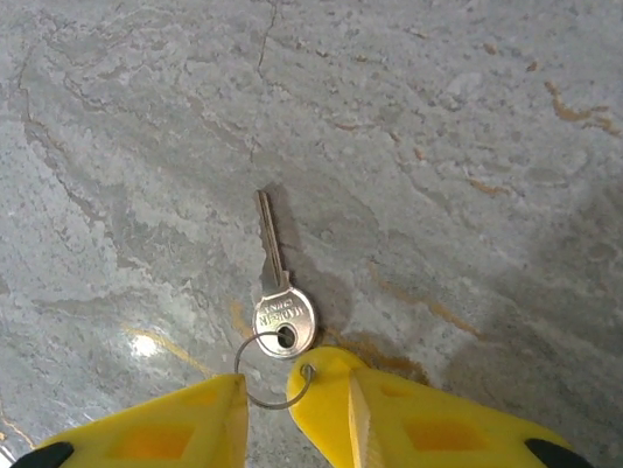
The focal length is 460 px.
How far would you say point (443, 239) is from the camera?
0.098 m

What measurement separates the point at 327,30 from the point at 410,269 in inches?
2.47

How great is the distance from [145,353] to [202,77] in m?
0.082

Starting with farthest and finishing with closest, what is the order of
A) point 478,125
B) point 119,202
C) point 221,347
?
point 119,202 → point 221,347 → point 478,125

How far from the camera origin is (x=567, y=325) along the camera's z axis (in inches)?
3.41

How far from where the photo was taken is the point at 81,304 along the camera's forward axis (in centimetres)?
14.5

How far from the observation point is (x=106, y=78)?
149 millimetres

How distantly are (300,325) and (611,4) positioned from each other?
91 millimetres

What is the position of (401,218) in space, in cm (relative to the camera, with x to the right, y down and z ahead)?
(2.0, -0.3, 10.2)

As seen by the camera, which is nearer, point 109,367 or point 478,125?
point 478,125

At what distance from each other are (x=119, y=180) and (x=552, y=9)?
0.124m

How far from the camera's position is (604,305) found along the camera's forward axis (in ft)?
0.277

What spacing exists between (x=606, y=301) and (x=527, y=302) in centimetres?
1.3

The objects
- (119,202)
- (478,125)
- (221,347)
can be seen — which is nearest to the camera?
(478,125)

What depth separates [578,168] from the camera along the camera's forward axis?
8.8cm

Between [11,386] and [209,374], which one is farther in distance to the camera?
[11,386]

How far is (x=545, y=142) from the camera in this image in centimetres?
9.0

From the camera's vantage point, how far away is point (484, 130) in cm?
9.5

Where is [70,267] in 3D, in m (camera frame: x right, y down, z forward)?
(-0.081, 0.011, 0.149)

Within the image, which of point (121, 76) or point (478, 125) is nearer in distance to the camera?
point (478, 125)

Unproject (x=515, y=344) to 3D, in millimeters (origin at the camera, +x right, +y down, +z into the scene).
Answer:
(39, 21, 90)

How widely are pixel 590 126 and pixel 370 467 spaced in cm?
7.3

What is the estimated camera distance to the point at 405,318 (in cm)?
10.0
